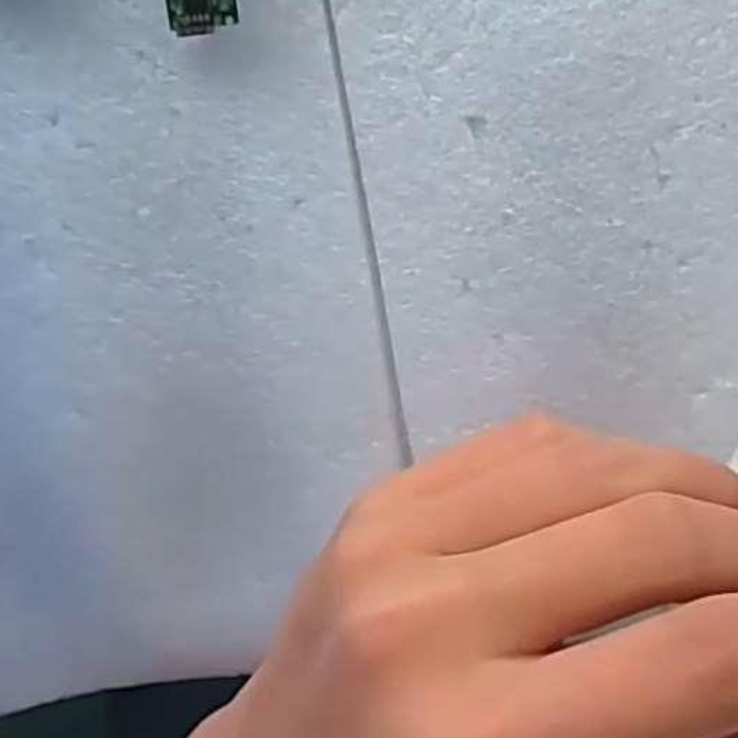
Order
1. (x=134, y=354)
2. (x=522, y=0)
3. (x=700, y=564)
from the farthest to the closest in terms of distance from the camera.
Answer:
(x=134, y=354)
(x=522, y=0)
(x=700, y=564)

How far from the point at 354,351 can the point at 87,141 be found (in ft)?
0.24

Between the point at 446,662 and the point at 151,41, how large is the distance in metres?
0.14

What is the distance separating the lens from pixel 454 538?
0.516 ft

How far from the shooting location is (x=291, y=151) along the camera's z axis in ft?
0.61

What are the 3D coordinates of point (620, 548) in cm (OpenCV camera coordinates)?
(4.2, 2.9, 14.6)

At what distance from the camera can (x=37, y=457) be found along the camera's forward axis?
0.683 feet

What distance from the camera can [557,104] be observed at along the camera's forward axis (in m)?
0.18

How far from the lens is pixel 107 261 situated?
0.637 feet

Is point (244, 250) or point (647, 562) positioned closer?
point (647, 562)

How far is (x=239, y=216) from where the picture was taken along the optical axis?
19.0 centimetres

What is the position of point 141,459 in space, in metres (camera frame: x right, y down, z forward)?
(-0.053, 0.020, 0.207)

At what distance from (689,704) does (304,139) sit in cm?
12.8

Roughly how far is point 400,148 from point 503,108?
0.076 feet

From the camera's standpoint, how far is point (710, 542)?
5.76 inches

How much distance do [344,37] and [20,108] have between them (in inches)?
2.81

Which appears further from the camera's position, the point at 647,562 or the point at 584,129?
the point at 584,129

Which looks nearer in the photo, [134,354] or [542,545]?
[542,545]

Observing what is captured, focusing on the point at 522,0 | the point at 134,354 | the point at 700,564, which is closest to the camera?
the point at 700,564

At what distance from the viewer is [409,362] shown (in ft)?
0.64

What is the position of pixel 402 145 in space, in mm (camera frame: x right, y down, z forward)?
(7, -48, 183)

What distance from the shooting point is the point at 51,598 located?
0.737 feet

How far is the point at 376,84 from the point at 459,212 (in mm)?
32
